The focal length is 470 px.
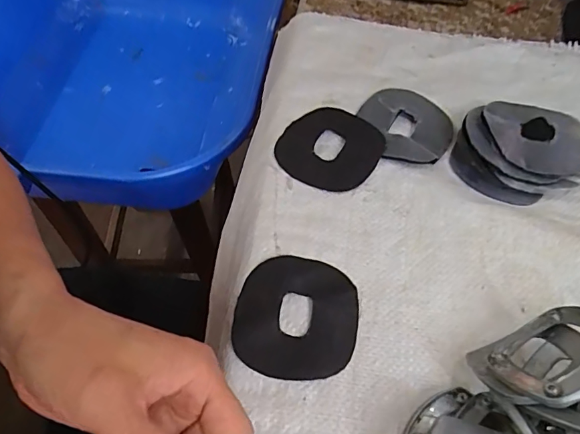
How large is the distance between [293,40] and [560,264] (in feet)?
1.047

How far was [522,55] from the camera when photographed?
46.2 centimetres

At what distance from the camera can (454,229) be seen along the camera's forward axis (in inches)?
13.20

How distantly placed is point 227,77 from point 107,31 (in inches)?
10.05

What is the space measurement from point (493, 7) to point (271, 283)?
41.8 cm

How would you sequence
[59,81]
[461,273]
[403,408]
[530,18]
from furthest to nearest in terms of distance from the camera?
[59,81]
[530,18]
[461,273]
[403,408]

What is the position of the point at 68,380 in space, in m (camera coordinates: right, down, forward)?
(-0.083, 0.062, 0.173)

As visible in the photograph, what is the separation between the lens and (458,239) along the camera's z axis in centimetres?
33.0

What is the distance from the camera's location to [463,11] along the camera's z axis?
51.4cm

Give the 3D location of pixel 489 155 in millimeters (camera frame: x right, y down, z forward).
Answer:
(148, -45, 350)

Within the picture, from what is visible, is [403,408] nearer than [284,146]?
Yes

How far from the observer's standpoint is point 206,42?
88.5 centimetres

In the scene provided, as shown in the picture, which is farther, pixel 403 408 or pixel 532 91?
pixel 532 91

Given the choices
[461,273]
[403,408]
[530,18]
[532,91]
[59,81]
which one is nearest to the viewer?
[403,408]

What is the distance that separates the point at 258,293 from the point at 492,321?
151 millimetres

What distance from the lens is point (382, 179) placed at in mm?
359

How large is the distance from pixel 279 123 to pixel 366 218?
0.370ft

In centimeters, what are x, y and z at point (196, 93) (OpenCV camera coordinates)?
(-15.9, -20.7, 82.3)

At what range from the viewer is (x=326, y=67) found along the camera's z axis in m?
0.437

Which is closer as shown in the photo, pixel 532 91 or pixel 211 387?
pixel 211 387

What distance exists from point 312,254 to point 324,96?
159mm

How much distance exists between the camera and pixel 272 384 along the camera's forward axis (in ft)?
0.869

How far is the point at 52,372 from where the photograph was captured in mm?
175
